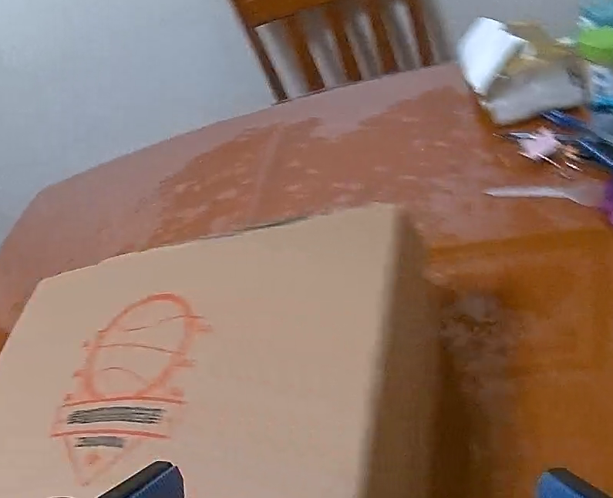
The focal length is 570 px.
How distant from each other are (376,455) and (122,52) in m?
1.353

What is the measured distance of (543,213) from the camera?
43.0 cm

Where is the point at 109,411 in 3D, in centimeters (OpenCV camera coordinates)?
(-10.8, 8.3, 28.8)

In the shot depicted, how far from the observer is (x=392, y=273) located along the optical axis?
0.283 metres

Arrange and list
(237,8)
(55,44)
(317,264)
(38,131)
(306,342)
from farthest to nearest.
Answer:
(38,131)
(55,44)
(237,8)
(317,264)
(306,342)

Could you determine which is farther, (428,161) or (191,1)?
(191,1)

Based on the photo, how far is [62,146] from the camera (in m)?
1.578

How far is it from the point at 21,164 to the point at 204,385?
65.30 inches

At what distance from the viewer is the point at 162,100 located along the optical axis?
1422 millimetres

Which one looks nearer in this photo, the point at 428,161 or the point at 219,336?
the point at 219,336

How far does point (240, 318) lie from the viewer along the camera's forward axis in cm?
29.8

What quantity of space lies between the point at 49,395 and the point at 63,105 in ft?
4.458

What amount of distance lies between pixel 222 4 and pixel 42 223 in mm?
694

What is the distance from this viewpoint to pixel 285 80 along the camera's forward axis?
1248 millimetres

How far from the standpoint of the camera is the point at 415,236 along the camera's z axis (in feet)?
1.059

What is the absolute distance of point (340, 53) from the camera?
3.902 ft

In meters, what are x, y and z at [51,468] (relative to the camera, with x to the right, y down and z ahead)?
(-0.141, 0.112, 0.274)

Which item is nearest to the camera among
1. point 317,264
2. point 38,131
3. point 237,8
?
point 317,264

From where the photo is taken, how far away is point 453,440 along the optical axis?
31.9 cm

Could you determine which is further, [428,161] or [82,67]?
[82,67]

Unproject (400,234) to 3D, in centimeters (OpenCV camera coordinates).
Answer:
(5.0, -0.8, 30.4)

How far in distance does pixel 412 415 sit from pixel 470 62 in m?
0.429

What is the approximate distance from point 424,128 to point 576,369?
0.335 metres
